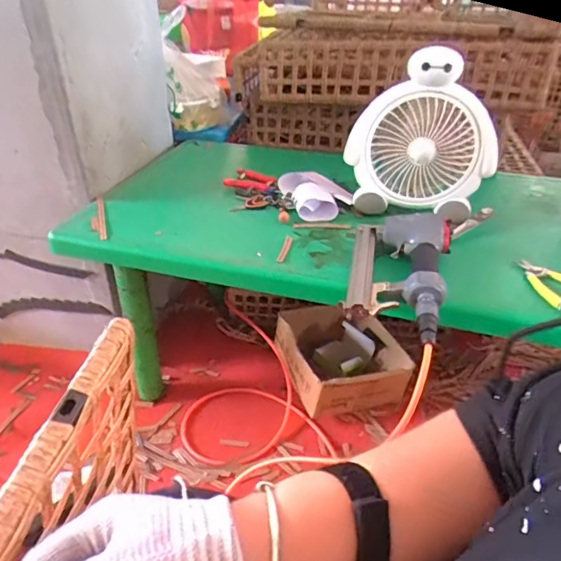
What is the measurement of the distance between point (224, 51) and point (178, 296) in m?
0.991

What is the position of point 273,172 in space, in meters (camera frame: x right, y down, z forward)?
(-0.016, -0.255, 1.102)

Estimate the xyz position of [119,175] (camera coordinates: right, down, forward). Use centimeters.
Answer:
(-35.1, -22.9, 102.3)

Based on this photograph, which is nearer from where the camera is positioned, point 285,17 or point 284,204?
point 284,204

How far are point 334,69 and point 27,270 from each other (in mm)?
828

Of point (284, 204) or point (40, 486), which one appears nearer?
point (40, 486)

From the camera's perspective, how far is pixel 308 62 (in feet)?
3.363

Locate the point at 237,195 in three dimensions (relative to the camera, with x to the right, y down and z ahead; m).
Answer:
(-0.085, -0.169, 0.930)

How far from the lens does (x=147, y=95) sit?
109.1 centimetres

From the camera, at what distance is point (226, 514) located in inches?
9.81

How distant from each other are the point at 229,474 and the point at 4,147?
802 mm

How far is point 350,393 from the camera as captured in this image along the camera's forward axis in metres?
1.014

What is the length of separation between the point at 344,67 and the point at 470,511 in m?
0.886

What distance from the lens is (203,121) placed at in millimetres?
1219

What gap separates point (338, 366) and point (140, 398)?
0.474m

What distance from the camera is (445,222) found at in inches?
27.84

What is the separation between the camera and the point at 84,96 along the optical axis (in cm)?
87.6

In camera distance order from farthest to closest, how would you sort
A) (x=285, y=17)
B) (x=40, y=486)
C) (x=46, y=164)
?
(x=285, y=17), (x=46, y=164), (x=40, y=486)

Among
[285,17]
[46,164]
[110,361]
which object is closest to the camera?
[110,361]

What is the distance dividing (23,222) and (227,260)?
0.553 meters

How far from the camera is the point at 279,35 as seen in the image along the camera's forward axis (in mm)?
1040

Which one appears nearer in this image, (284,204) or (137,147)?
(284,204)

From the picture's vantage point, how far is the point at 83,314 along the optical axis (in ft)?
3.707
